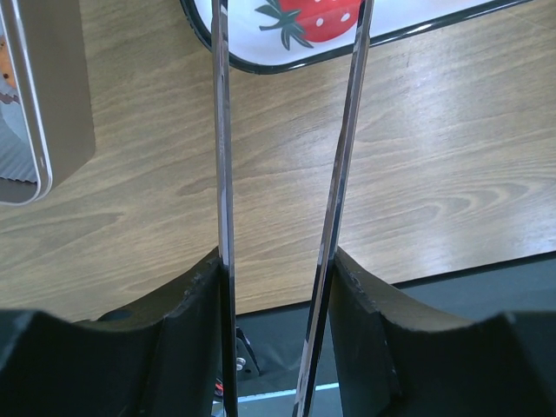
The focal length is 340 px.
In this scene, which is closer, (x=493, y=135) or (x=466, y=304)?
(x=493, y=135)

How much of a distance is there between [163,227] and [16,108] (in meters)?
0.121

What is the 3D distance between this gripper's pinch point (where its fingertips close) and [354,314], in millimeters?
66

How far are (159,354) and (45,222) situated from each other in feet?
0.868

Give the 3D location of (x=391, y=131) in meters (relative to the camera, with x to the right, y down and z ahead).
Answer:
(0.075, -0.054, 0.230)

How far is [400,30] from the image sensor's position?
0.183m

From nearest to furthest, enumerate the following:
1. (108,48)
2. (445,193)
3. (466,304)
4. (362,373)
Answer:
1. (362,373)
2. (108,48)
3. (445,193)
4. (466,304)

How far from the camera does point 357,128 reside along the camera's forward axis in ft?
0.749

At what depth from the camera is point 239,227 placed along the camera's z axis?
0.886ft

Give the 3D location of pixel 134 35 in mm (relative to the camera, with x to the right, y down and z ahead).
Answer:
(-88, -105, 201)

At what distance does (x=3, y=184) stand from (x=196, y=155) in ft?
0.392

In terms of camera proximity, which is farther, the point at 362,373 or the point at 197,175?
the point at 197,175

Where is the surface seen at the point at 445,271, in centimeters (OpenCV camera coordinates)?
(14.3, 5.2, 29.3)

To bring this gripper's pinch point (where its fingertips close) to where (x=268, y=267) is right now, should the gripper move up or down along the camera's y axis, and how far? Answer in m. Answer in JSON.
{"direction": "down", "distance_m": 0.030}

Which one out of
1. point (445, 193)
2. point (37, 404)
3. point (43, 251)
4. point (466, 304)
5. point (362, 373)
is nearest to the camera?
point (37, 404)

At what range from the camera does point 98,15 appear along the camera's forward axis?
0.641ft

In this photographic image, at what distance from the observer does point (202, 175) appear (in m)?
0.247

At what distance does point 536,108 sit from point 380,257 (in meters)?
0.151

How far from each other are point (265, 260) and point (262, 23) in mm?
177

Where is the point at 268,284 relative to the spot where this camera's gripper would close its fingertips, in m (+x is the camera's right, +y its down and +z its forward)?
(-0.009, 0.047, 0.152)

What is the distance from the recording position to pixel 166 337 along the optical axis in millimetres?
68

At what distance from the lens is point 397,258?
11.24 inches

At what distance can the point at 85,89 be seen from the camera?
8.36 inches

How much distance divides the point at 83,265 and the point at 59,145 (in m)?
0.138

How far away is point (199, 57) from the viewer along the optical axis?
0.679 ft

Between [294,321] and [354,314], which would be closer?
[354,314]

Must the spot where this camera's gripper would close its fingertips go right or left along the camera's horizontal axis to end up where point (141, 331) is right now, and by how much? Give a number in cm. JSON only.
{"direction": "left", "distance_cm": 2.2}
